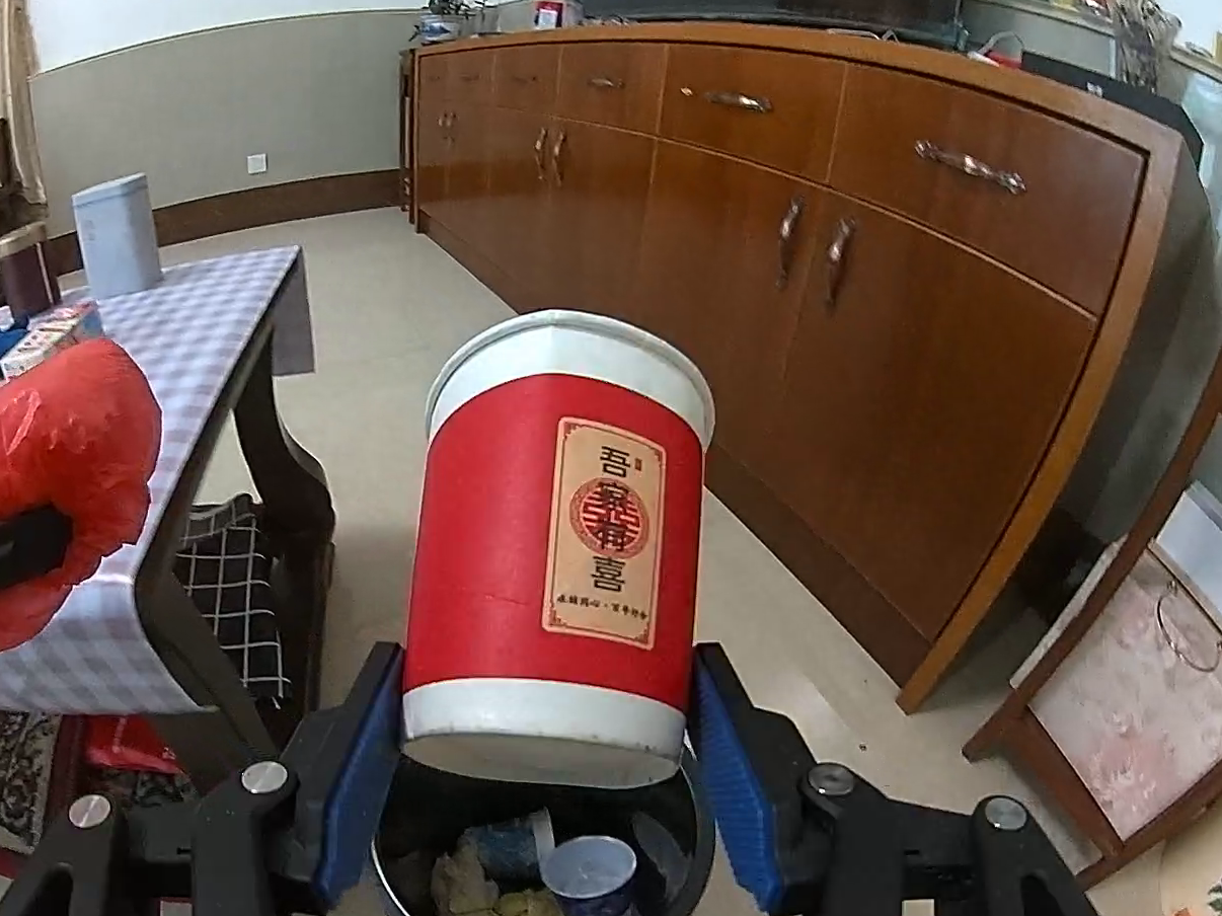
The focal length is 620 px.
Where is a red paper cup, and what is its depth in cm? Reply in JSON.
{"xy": [550, 608], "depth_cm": 9.1}
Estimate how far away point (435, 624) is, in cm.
9.8
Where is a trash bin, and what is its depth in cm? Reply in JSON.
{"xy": [433, 805], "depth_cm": 46.8}
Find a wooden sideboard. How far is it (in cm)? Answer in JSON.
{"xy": [900, 255], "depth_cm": 58.0}
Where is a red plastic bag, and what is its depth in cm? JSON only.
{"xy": [67, 434], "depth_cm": 12.7}
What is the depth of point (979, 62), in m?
0.390
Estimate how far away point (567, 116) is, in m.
1.115
